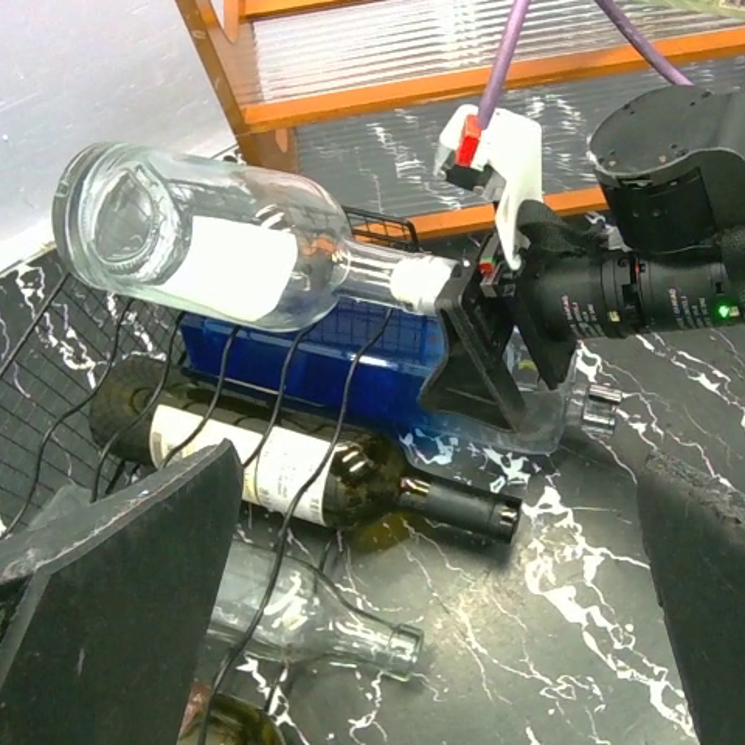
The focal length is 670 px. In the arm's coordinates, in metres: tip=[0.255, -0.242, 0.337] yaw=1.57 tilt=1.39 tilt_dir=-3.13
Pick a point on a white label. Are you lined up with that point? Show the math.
White label: at (218, 249)
Where the gripper would land, going straight down: (463, 650)
Gap right in the picture ≈ -0.138 m
Gap up in the picture ≈ 0.199 m
Picture right, in the arm's axes = (cos(yaw), sin(yaw)) = (cos(1.57), sin(1.57)) = (0.001, 1.000)
Picture up, in the arm's axes = (-sin(yaw), cos(yaw)) = (-1.000, 0.001)
Move = gap right × picture right + gap up × picture up = -0.138 × (0.001, 1.000) + 0.199 × (-1.000, 0.001) = (-0.199, -0.138) m
New position = tip + move = (0.255, -0.242) + (-0.199, -0.138) = (0.056, -0.380) m
Distance to move = √((-0.199)² + (-0.138)²) = 0.242 m
Lined up (within 0.02 m)? 0.242 ≥ 0.02, so no
